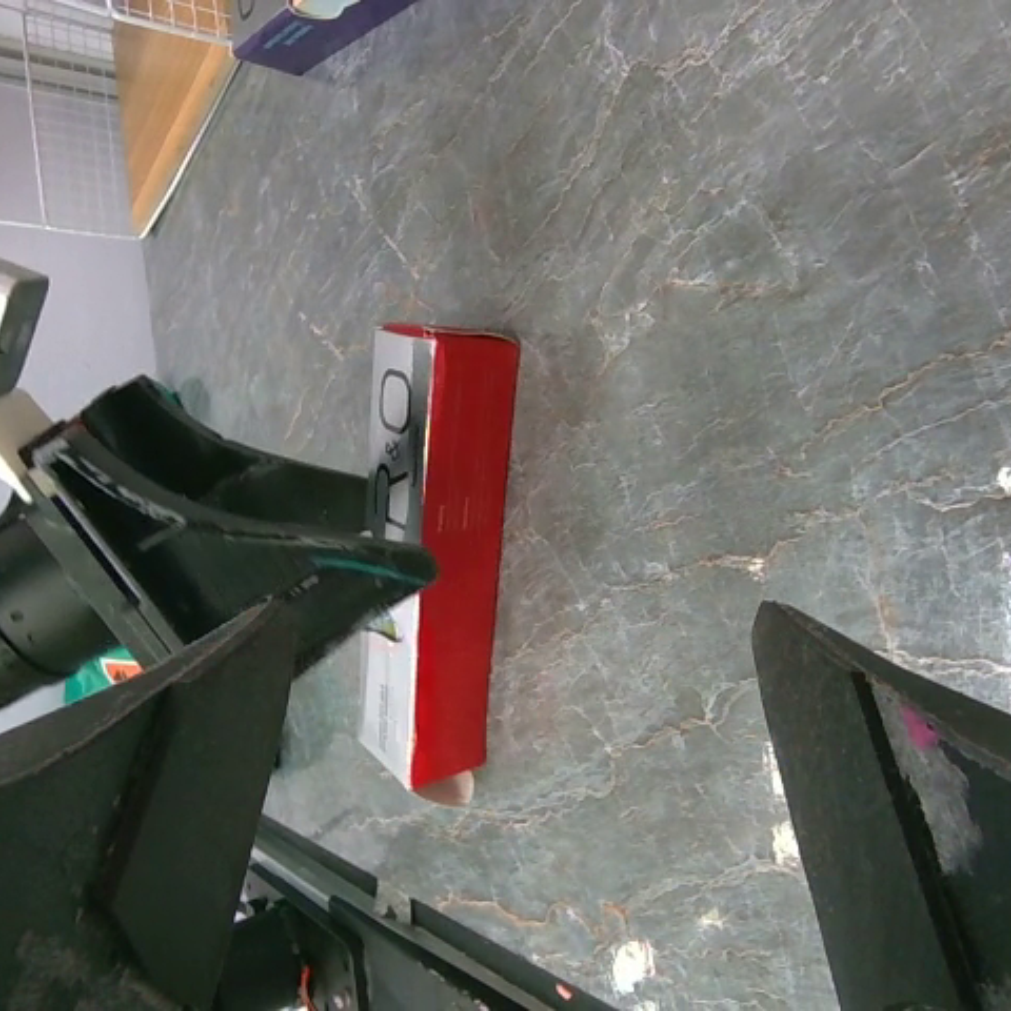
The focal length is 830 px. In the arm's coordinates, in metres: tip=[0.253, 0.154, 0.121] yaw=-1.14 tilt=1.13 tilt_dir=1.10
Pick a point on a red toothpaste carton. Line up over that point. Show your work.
Red toothpaste carton: at (445, 384)
Going straight down, the gripper lands at: (860, 565)
Error right in the image ≈ -0.143 m
Error up in the image ≈ 0.055 m
Image right, in the arm's axes = (cos(yaw), sin(yaw)) = (cos(-1.14), sin(-1.14)) = (0.418, -0.909)
Image up, in the arm's axes = (-sin(yaw), cos(yaw)) = (0.909, 0.418)
Move = error right * image right + error up * image up = -0.143 * (0.418, -0.909) + 0.055 * (0.909, 0.418) = (-0.010, 0.153) m
New position = tip + move = (0.253, 0.154) + (-0.010, 0.153) = (0.243, 0.307) m
Distance to move = sqrt((-0.010)^2 + 0.153^2) = 0.153 m
Lined up already (within 0.02 m)? 0.153 >= 0.02, so no
